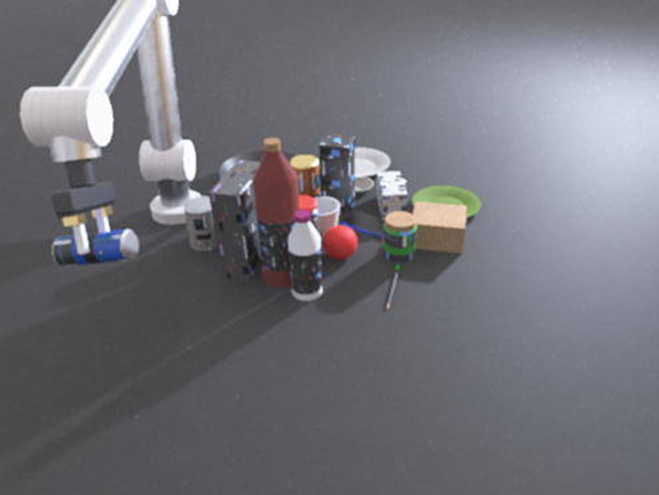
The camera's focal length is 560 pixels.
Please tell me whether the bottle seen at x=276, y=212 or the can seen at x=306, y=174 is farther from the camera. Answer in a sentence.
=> It would be the can.
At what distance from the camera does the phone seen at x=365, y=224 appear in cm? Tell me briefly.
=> Looks like 137cm.
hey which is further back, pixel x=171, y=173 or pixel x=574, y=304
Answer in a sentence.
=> I'd go with pixel x=171, y=173.
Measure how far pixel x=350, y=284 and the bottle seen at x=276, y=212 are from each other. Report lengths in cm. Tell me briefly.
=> Somewhere around 23cm.
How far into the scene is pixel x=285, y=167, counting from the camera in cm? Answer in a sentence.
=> It's roughly 107cm from the lens.
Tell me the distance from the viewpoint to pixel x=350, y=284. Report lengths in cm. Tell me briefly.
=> Looks like 119cm.
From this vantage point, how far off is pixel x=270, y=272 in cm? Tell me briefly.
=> Maybe 118cm.
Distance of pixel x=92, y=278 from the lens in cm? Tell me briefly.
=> 124cm or so.
